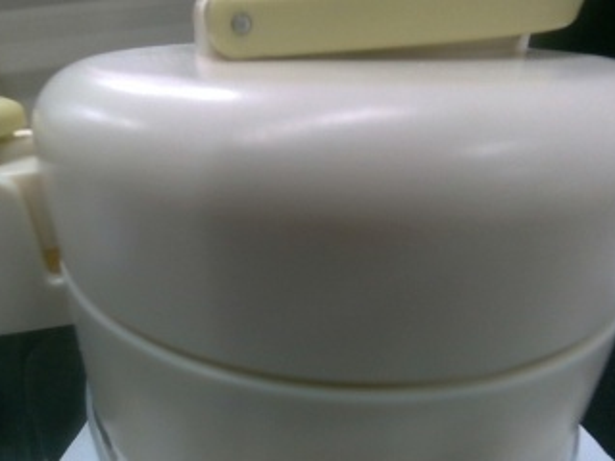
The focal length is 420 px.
Looking through the camera, the spot at pixel 33,365 is about 6.0cm away.
Measured from the camera, the spot at pixel 517,154 is 4.4cm away.
In this photo, of the spot at pixel 60,24 and the spot at pixel 212,394, the more distant one is the spot at pixel 60,24.
Measured from the camera, the spot at pixel 266,145 is 4.2cm away.
